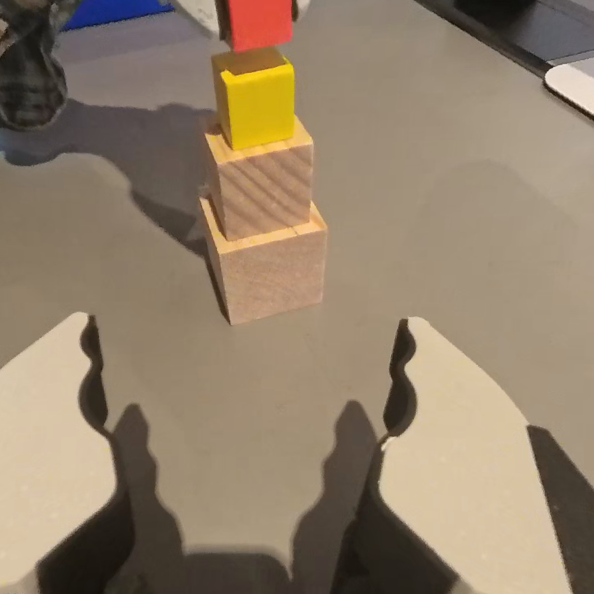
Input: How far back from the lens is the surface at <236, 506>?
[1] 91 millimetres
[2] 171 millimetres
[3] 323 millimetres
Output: 2
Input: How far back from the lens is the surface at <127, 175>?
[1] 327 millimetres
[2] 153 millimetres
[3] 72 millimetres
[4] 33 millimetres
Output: 1
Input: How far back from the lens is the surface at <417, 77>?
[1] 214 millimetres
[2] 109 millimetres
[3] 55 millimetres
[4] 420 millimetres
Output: 4
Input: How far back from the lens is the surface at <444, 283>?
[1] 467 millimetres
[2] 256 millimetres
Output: 2
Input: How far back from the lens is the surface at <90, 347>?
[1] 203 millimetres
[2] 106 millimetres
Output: 2
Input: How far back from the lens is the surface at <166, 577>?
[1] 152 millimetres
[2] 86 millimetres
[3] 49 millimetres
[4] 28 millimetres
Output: 1
